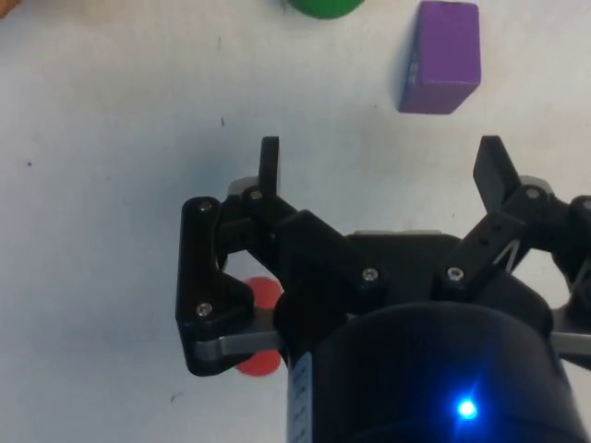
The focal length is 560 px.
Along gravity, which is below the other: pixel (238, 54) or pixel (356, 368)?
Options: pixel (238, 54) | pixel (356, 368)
pixel (238, 54)
